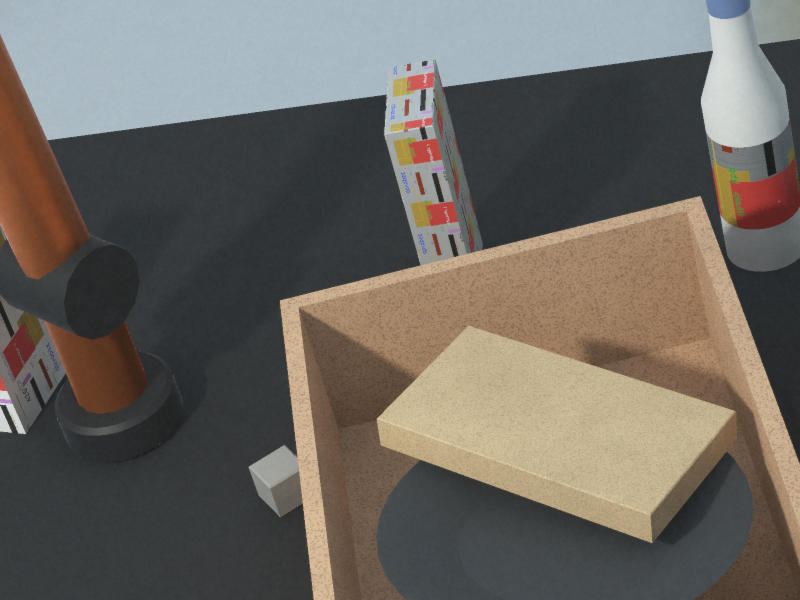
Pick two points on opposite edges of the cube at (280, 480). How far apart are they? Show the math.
Physical span ≈ 4.1 cm
Opposite edges: (266, 457), (296, 506)
Span in pixels = sqrt((296 - 266)^2 + (506 - 457)^2) = 57 px
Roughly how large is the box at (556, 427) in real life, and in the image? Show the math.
Physical span ≈ 20.2 cm
Opposite edges: (418, 378), (702, 480)
Span in pixels = sqrt((702 - 418)^2 + (480 - 378)^2) = 302 px
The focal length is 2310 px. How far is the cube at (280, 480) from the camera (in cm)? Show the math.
Depth = focal length * physical span / span in pixels = 2310 * 4.1 / 57 = 166.2 cm
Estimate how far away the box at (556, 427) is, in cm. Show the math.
Depth = focal length * physical span / span in pixels = 2310 * 20.2 / 302 = 154.5 cm
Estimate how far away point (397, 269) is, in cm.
180.6
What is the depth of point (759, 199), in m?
1.664
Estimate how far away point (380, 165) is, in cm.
191.9
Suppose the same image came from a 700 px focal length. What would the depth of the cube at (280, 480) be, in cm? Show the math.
Depth = focal length * physical span / span in pixels = 700 * 4.1 / 57 = 50.4 cm
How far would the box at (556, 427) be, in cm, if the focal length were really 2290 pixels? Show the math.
Depth = focal length * physical span / span in pixels = 2290 * 20.2 / 302 = 153.2 cm
